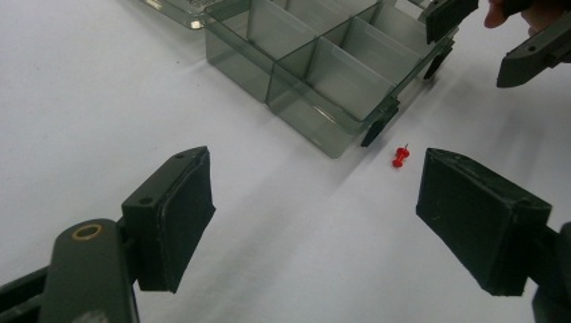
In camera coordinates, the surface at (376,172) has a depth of 200 millimetres.
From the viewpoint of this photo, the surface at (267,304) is 142 millimetres away.
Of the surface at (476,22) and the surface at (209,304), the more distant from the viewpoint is the surface at (476,22).
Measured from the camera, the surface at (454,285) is 168 millimetres away.
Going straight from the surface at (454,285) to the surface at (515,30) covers 371 millimetres.
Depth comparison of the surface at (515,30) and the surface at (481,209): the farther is the surface at (515,30).
